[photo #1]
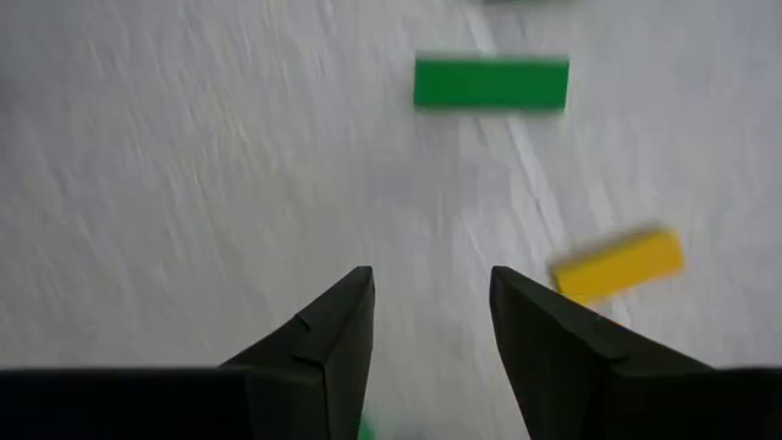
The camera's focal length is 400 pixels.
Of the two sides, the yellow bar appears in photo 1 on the right.
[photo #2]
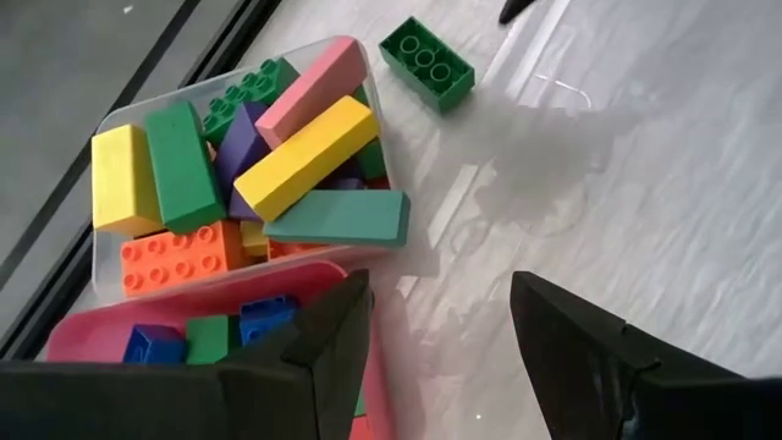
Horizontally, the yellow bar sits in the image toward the left.
